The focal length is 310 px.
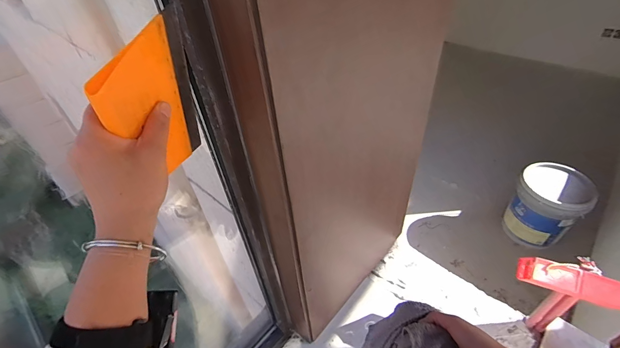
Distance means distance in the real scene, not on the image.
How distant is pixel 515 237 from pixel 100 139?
188.5 centimetres

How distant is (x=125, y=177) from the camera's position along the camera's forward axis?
9.73 inches

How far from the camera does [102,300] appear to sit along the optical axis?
233 millimetres

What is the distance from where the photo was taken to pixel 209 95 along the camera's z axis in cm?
37.6

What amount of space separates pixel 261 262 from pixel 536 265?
1.889 feet

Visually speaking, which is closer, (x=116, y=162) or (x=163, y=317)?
(x=116, y=162)

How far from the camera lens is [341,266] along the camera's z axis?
36.49 inches

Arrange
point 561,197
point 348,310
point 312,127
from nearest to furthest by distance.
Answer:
point 312,127 → point 348,310 → point 561,197

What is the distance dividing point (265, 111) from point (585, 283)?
71.8 centimetres

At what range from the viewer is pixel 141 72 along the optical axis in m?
0.26

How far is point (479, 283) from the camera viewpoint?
1.48 meters

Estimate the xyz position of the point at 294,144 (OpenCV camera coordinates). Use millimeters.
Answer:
(-20, -38, 405)

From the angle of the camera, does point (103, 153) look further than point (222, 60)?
No

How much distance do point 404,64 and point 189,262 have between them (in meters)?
0.79

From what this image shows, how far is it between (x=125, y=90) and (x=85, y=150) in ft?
0.18

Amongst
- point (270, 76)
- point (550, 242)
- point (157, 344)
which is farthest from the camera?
point (550, 242)

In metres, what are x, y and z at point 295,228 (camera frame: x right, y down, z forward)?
(-0.023, 0.088, 0.496)

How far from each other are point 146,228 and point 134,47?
148 mm

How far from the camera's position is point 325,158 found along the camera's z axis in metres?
0.48

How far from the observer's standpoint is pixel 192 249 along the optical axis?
0.92m

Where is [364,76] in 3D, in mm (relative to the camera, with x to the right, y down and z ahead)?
(82, -146, 463)

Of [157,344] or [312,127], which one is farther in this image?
[312,127]

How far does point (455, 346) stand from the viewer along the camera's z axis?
0.45 metres
